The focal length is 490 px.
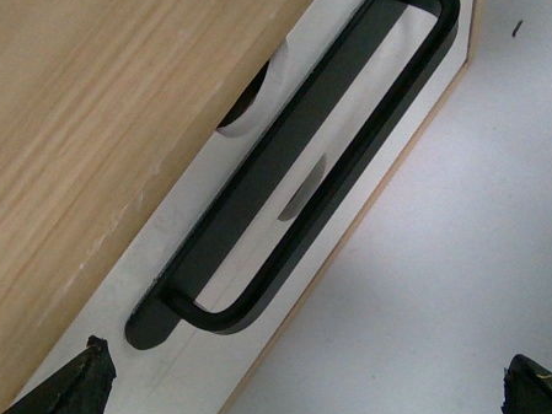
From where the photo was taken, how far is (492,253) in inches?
12.62

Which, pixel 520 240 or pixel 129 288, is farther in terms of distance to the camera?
pixel 520 240

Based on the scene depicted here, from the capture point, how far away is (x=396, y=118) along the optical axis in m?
0.195

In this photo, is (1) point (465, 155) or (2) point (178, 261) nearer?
(2) point (178, 261)

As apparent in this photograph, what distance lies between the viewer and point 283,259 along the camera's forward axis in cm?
18.0

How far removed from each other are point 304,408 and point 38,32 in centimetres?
25.9

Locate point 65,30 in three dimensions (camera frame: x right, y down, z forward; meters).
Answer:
(-0.082, -0.069, 0.192)

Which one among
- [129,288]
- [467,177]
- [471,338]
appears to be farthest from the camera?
[467,177]

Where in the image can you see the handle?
(316, 143)

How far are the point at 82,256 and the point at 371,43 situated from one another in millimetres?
143

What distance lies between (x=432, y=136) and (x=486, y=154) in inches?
1.52

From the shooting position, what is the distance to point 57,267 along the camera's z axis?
0.149 m

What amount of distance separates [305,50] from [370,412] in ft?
0.743

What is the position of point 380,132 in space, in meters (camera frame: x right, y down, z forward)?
(0.039, -0.028, 0.190)

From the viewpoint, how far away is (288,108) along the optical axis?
0.622 ft

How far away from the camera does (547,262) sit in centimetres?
30.9

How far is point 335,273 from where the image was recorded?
13.50 inches

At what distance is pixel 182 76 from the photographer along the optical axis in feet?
0.539
